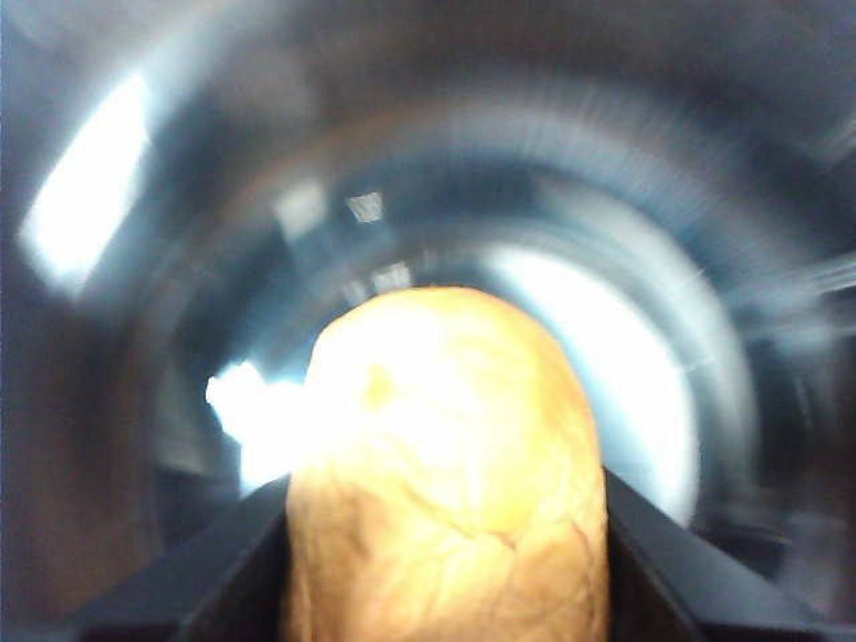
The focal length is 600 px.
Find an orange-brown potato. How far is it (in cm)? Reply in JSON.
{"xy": [448, 456], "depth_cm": 8.4}
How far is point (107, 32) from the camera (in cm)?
11.4
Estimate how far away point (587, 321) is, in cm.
17.3
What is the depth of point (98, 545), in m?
0.143
